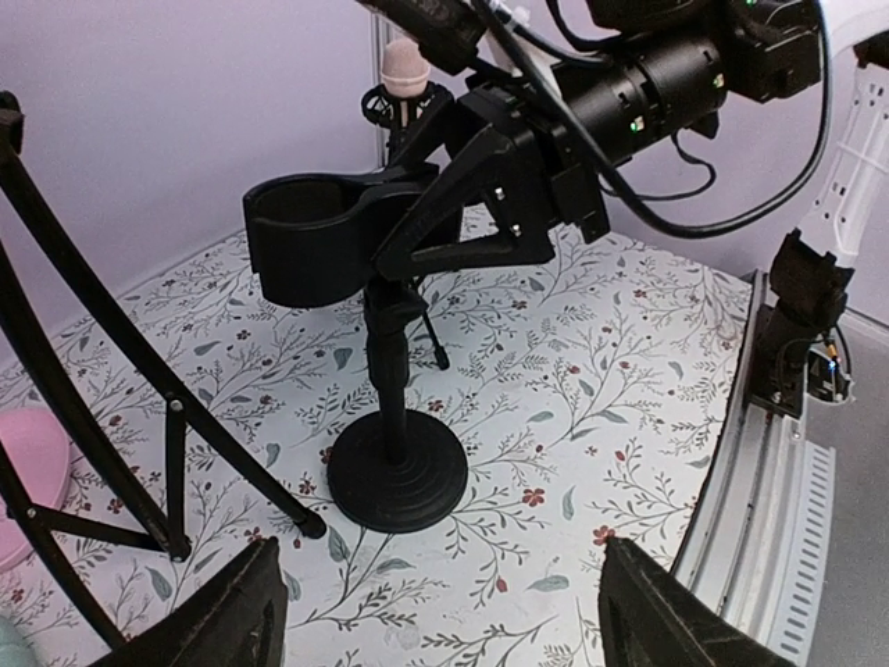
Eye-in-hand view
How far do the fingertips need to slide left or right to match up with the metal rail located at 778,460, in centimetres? right 31.2
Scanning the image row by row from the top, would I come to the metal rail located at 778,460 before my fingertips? yes
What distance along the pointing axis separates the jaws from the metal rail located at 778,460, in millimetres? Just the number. 202
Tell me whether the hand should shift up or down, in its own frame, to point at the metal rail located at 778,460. down
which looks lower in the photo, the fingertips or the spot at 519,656 the spot at 519,656
